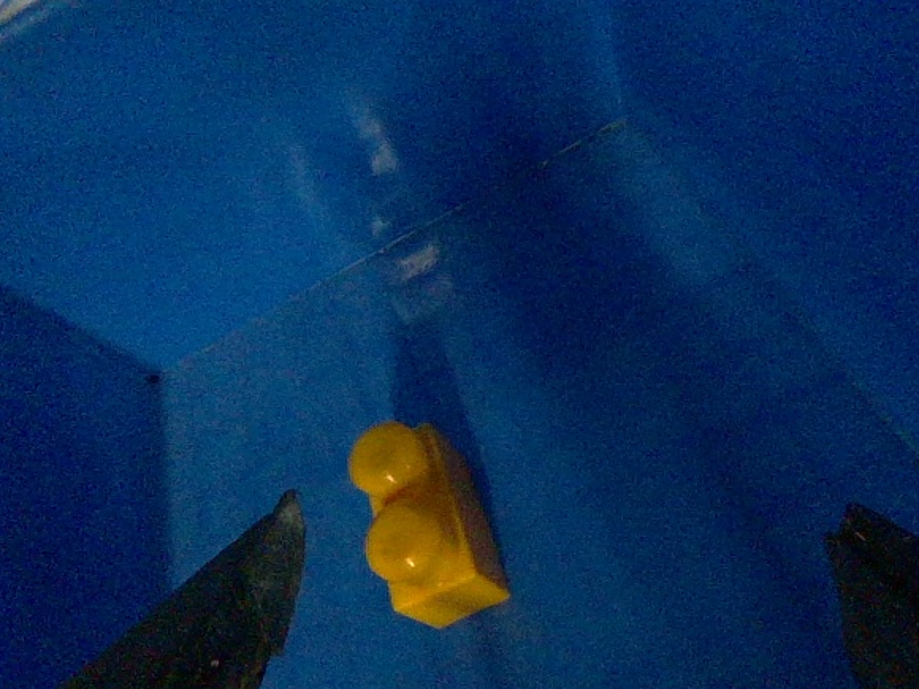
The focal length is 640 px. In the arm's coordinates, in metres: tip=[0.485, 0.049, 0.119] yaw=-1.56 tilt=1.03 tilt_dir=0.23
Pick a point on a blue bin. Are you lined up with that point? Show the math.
Blue bin: at (697, 477)
Spot straight below the gripper: (677, 631)
Gap right in the image: about 0.015 m
Gap up in the image: about 0.057 m
Image right, in the arm's axes = (cos(yaw), sin(yaw)) = (cos(-1.56), sin(-1.56)) = (0.011, -1.000)
Image up, in the arm's axes = (-sin(yaw), cos(yaw)) = (1.000, 0.011)
Move = gap right * image right + gap up * image up = 0.015 * (0.011, -1.000) + 0.057 * (1.000, 0.011) = (0.057, -0.014) m
Target = tip + move = (0.485, 0.049) + (0.057, -0.014) = (0.542, 0.035) m
Length of the move = sqrt(0.057^2 + (-0.014)^2) = 0.059 m
Lined up (within 0.02 m)? 0.059 >= 0.02, so no
